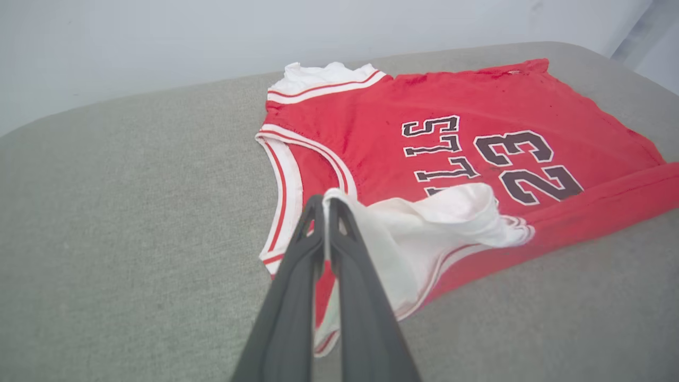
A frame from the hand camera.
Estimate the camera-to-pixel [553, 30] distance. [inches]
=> 28.7 in
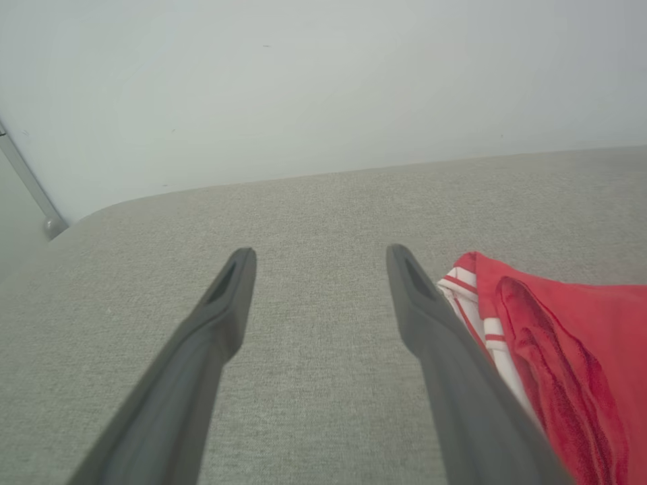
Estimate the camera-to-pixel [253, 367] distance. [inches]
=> 8.5 in
